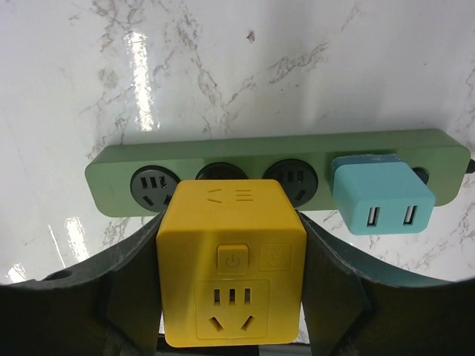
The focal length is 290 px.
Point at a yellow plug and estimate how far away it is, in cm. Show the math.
Pixel: (231, 237)
Endpoints: (159, 264), (303, 259)
Span in pixels = √((303 - 159)² + (264 - 259)²) = 144 px
Actual span ≈ 5.6 cm
Depth = focal length × actual span / span in pixels = 290 × 5.6 / 144 = 11.3 cm
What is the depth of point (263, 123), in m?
0.20
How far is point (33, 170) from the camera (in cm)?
22.9
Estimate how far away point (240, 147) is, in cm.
19.4
